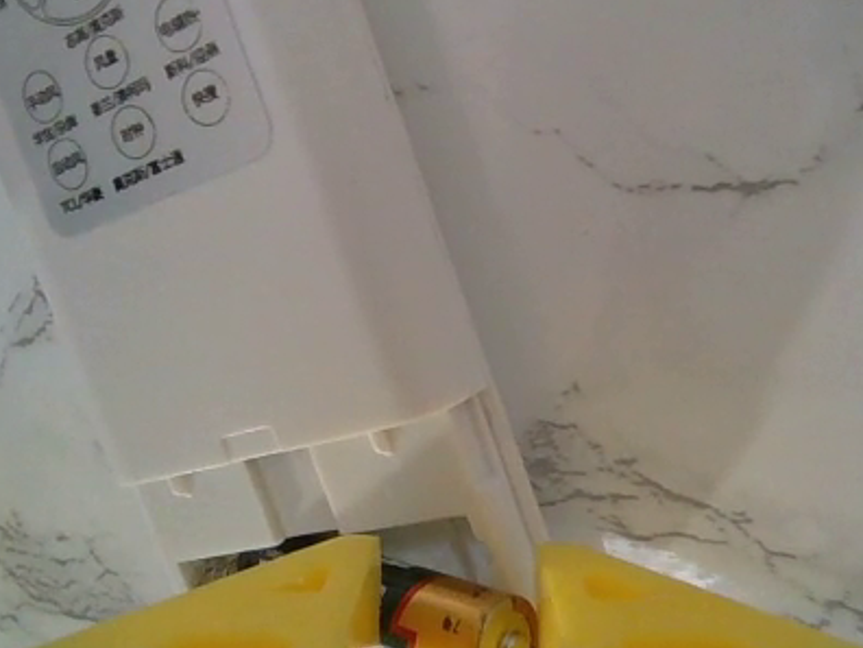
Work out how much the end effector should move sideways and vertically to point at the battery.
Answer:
right by 0.0 centimeters / down by 0.1 centimeters
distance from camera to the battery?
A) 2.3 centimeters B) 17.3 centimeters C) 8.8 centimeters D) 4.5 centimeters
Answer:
C)
